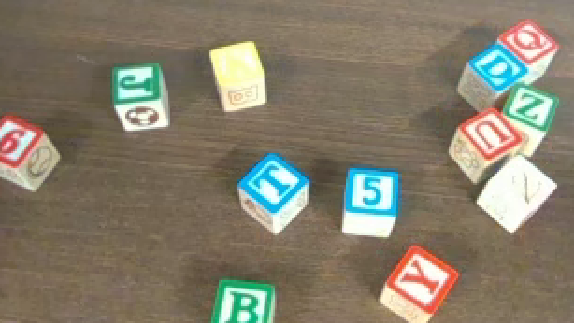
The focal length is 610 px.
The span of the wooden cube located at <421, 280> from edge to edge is 2.9 cm.
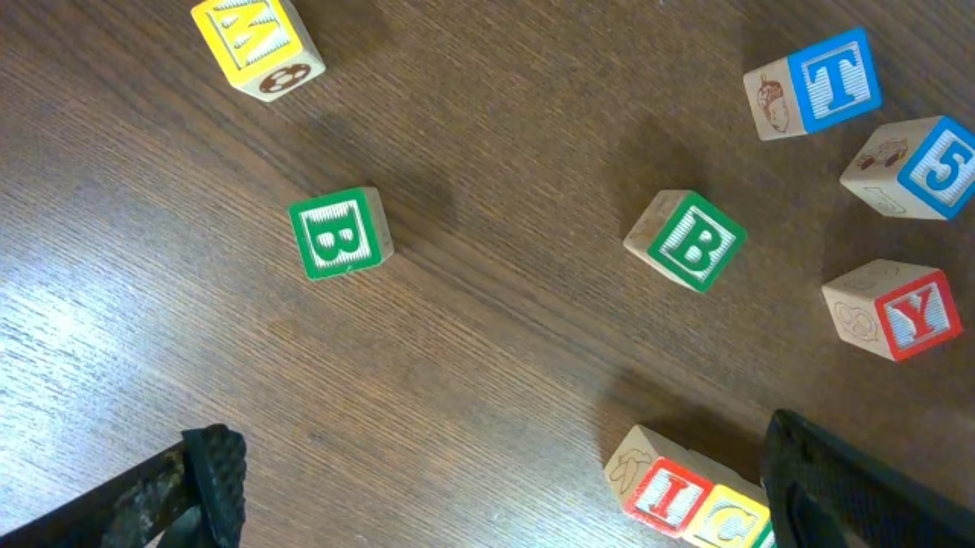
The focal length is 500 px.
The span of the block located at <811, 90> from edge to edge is 3.0 cm.
